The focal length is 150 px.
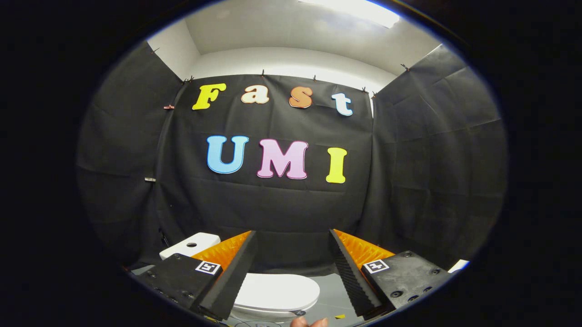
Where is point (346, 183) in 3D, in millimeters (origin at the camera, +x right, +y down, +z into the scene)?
(395, 122, 1101)

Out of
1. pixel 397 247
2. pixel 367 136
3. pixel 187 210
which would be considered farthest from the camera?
pixel 367 136

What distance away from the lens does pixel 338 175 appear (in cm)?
109.4

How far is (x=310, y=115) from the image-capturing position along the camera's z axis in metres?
1.12

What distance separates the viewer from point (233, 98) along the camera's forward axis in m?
1.04

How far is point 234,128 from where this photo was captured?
1017 millimetres

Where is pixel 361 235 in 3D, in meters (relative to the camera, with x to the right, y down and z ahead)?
(0.554, 0.640, 1.045)

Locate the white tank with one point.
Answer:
(191, 245)

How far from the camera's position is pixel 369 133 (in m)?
1.19

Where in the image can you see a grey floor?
[334,297]

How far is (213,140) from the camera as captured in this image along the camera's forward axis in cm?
97.7

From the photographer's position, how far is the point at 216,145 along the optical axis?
97.6cm

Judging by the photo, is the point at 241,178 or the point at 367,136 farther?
the point at 367,136

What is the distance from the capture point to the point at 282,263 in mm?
965

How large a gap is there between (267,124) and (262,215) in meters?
0.75

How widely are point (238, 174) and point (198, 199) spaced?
1.235ft

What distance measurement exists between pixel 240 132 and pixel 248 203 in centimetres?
58.7

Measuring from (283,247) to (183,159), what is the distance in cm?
109.6

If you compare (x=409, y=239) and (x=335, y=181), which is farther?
(x=335, y=181)
